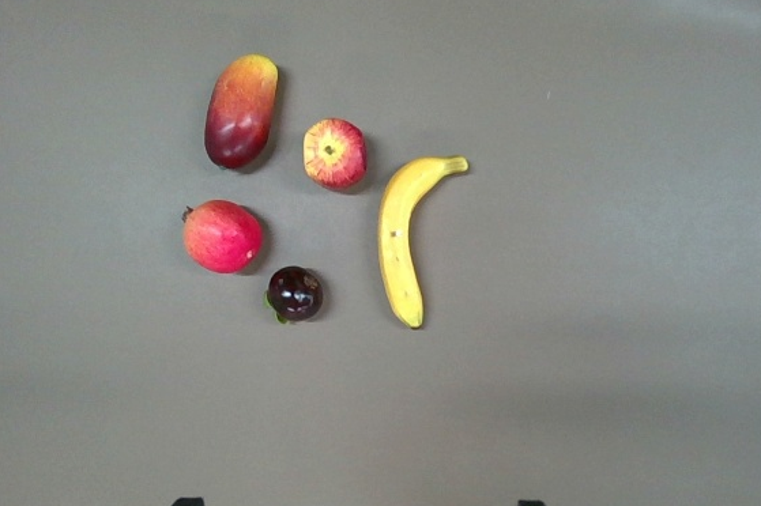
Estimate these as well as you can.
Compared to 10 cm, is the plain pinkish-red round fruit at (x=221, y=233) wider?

no

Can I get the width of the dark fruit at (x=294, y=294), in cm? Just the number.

6.0

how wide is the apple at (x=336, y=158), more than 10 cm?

no

